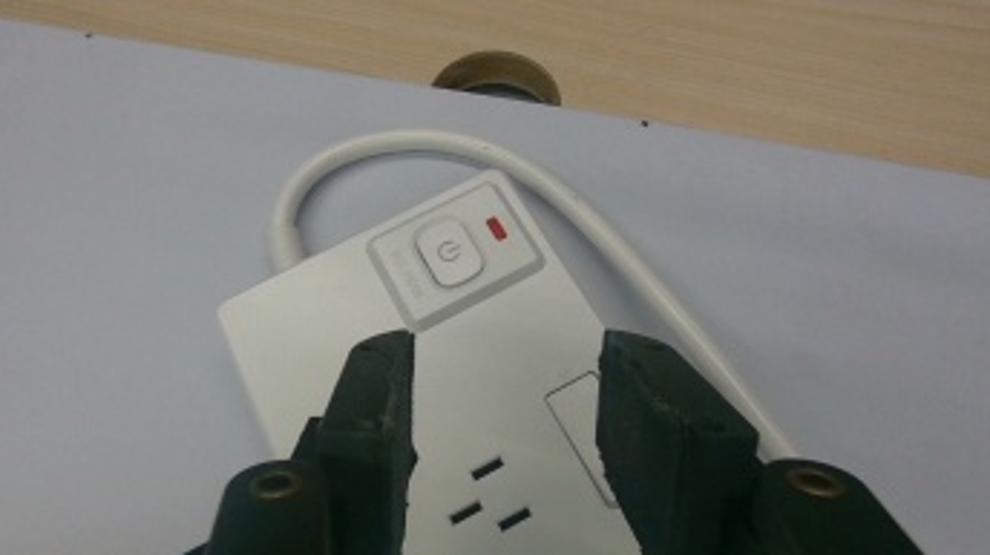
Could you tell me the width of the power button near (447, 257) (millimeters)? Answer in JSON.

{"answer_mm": 12}

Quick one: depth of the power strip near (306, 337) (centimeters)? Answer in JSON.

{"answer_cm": 15.6}

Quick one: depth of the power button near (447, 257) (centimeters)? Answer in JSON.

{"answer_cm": 15.8}

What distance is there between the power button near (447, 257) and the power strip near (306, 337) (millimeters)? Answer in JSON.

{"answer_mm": 41}

